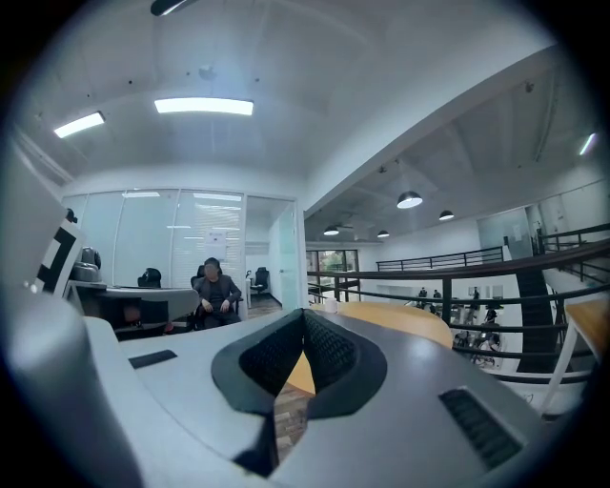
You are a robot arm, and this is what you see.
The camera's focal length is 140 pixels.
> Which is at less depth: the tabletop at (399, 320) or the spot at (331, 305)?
the tabletop
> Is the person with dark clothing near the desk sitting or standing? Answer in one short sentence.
The person is sitting in a chair.
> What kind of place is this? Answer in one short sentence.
It is an indoor office on an upper level that overlooks a lower floor.
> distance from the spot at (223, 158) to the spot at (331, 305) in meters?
approx. 2.75 m
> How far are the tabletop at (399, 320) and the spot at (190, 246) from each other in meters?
approx. 2.48 m
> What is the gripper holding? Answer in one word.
Nothing
